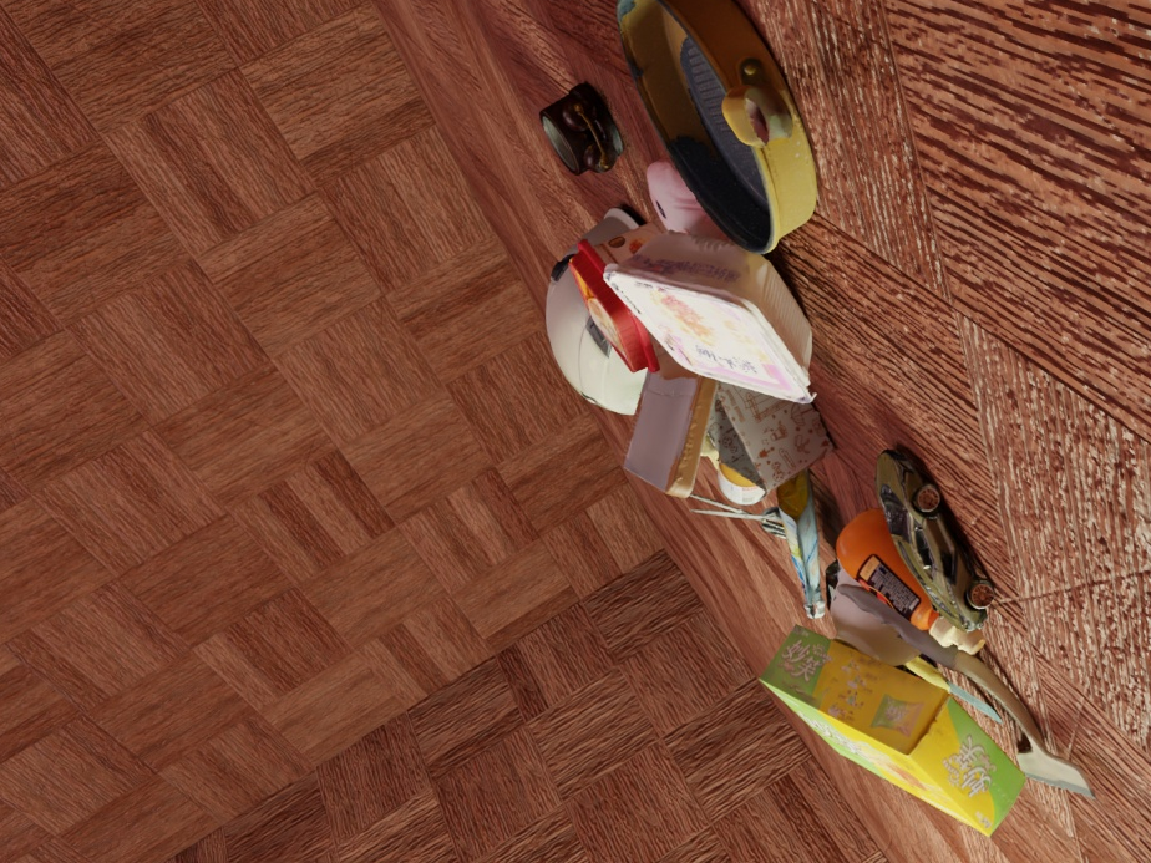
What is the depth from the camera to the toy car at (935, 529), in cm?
89.1
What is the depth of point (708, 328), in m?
0.867
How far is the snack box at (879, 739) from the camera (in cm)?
107.0
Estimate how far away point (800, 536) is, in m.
1.248
